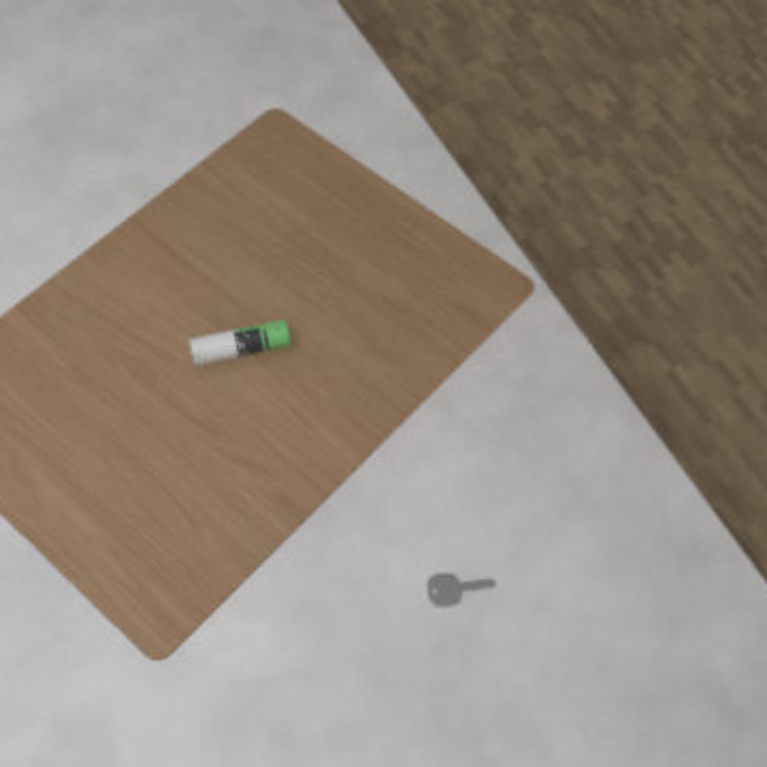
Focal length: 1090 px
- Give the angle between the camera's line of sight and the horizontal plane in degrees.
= 59
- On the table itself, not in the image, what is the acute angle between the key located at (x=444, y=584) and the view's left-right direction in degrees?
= 10
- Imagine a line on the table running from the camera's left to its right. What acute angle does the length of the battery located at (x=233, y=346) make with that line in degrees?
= 16
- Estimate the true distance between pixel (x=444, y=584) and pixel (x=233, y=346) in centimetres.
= 20.6
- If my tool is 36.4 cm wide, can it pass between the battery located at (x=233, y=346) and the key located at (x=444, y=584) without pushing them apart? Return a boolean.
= False
